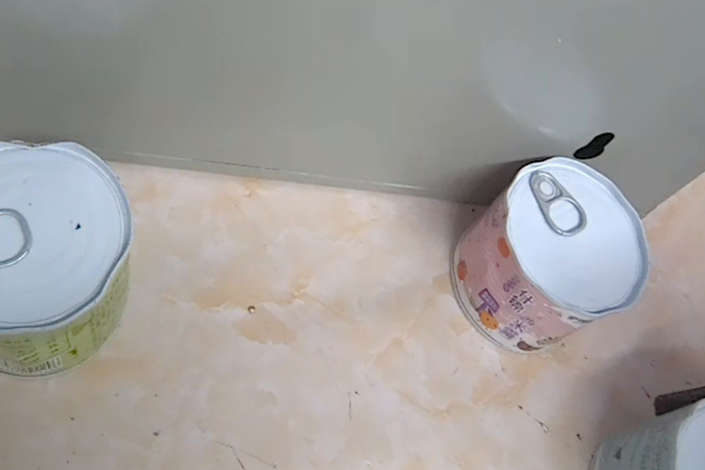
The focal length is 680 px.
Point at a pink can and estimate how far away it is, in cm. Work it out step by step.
Pixel: (550, 260)
Edge pixels: (455, 294), (634, 210)
Apparent size = √((634 − 455)² + (294 − 210)²) = 198 px
Real size ≈ 9.5 cm
Depth = focal length × real size / apparent size = 680 × 9.5 / 198 = 32.6 cm
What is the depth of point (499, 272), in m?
0.315
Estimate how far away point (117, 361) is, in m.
0.296
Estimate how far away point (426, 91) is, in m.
0.295
